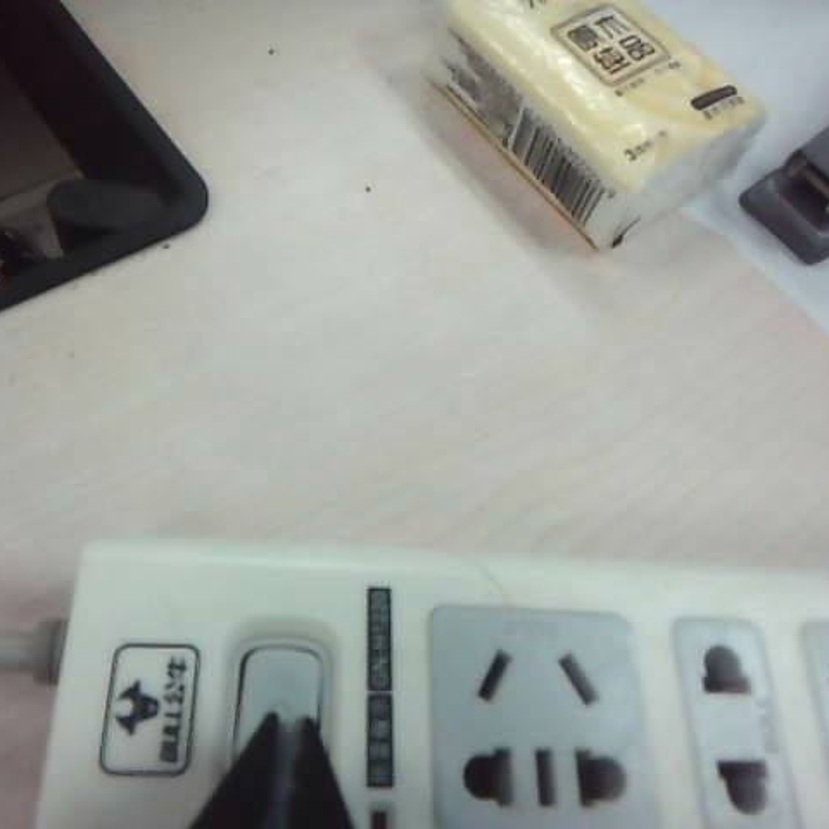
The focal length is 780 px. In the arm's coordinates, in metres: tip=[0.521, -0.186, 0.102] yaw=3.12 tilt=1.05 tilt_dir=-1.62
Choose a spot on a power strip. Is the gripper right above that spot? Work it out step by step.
Power strip: at (482, 691)
Spot straight below the gripper: (292, 785)
Gap right in the picture ≈ 0.029 m
Gap up in the picture ≈ 0.011 m
Picture right, in the arm's axes = (cos(yaw), sin(yaw)) = (cos(3.12), sin(3.12)) = (-1.000, 0.022)
Picture up, in the arm's axes = (-sin(yaw), cos(yaw)) = (-0.022, -1.000)
Move = gap right × picture right + gap up × picture up = 0.029 × (-1.000, 0.022) + 0.011 × (-0.022, -1.000) = (-0.029, -0.010) m
Goal = tip + move = (0.521, -0.186) + (-0.029, -0.010) = (0.492, -0.196) m
Length of the move = √((-0.029)² + (-0.010)²) = 0.031 m
Lined up (within 0.02 m)? 0.031 ≥ 0.02, so no
